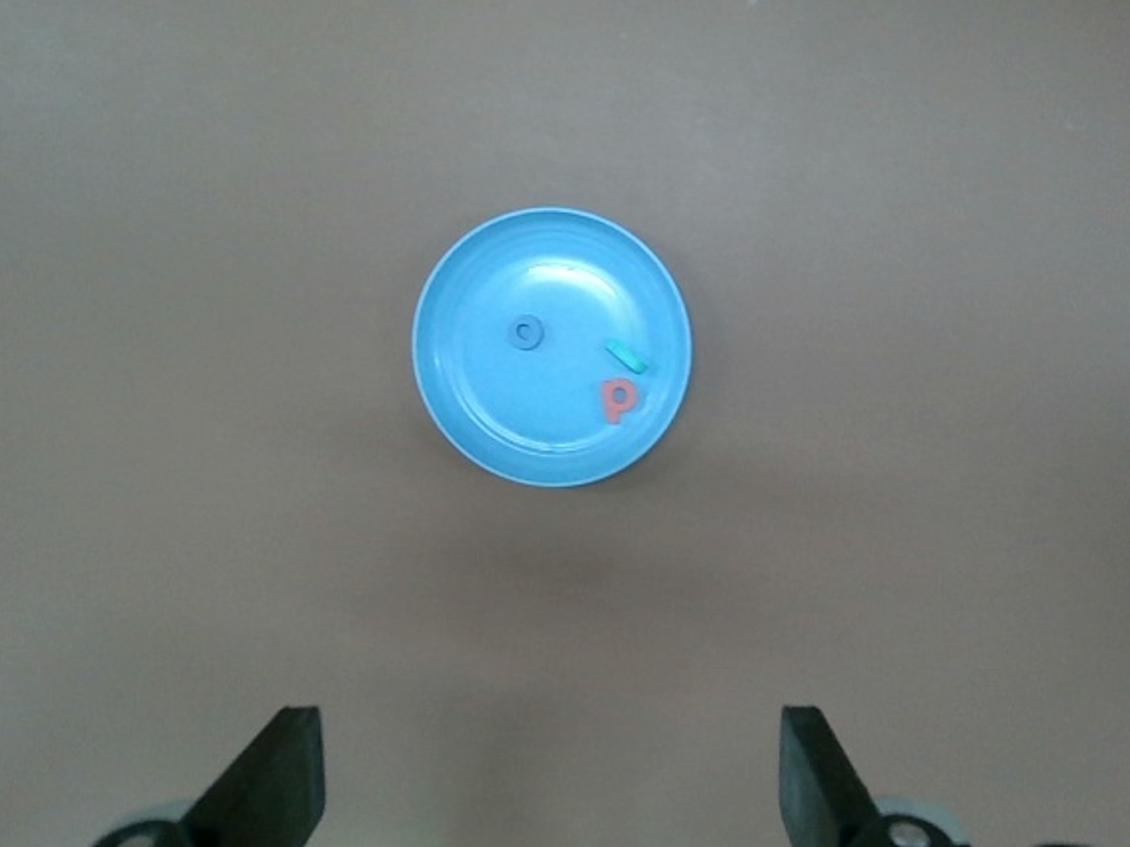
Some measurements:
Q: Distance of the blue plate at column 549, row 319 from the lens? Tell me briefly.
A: Measured from the camera, the blue plate at column 549, row 319 is 22.2 inches away.
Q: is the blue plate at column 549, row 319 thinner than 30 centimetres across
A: Yep
